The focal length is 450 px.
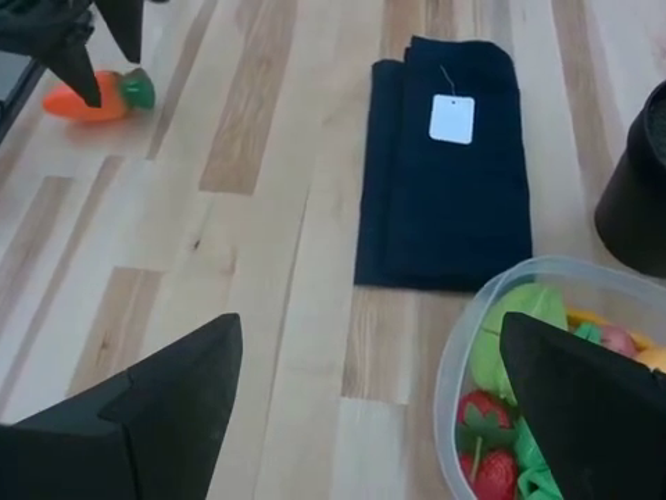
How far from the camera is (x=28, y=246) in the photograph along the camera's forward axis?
0.34 metres

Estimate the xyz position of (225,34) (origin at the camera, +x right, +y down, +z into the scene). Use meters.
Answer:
(-0.109, -0.219, 0.455)

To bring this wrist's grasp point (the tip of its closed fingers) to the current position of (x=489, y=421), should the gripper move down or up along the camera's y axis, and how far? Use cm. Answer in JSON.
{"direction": "down", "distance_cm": 7.7}

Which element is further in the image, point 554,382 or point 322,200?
point 322,200

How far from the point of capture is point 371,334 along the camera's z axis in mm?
309

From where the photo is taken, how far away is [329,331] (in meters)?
0.31

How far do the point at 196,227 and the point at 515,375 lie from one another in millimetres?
293

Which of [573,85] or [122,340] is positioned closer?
[122,340]

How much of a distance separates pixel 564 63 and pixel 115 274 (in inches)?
17.47

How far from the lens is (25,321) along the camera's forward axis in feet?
1.03

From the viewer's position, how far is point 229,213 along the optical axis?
0.35 m

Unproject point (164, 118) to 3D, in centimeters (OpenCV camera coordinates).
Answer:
(-15.1, -11.7, 40.2)

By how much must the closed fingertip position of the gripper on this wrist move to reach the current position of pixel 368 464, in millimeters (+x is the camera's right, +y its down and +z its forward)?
(11, 111, 162)

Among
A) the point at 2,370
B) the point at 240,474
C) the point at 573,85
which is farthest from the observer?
the point at 573,85

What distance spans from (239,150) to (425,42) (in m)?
0.20

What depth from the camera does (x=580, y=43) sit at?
0.45 metres

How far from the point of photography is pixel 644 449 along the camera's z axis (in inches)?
2.51

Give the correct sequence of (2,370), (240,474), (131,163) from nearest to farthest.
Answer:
1. (240,474)
2. (2,370)
3. (131,163)

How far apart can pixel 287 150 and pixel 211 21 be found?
0.634 ft

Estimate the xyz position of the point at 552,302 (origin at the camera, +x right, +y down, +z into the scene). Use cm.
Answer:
(13.4, 3.2, 27.5)

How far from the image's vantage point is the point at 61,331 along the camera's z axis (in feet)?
1.02

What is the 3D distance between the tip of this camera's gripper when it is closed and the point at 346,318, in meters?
0.21

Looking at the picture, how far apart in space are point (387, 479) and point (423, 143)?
0.25 meters

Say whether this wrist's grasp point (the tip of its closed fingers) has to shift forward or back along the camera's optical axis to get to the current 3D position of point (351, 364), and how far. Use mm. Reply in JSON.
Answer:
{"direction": "forward", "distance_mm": 190}

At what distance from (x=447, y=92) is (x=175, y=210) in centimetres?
25.3

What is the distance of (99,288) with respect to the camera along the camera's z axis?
1.067ft
